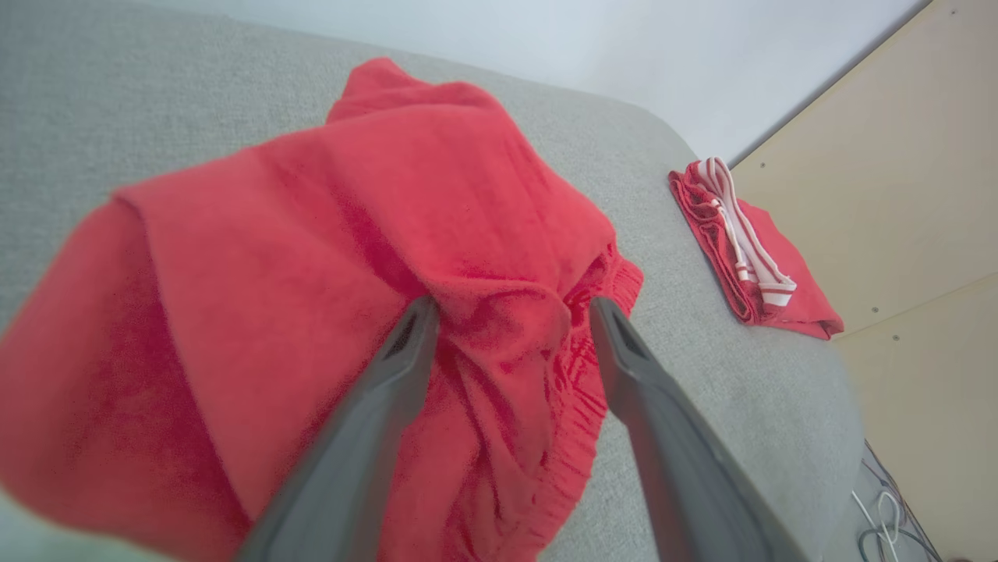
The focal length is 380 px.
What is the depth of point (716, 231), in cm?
33.6
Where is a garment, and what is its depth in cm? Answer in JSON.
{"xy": [774, 293], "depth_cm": 29.2}
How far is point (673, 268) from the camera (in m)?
0.29
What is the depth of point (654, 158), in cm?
40.7
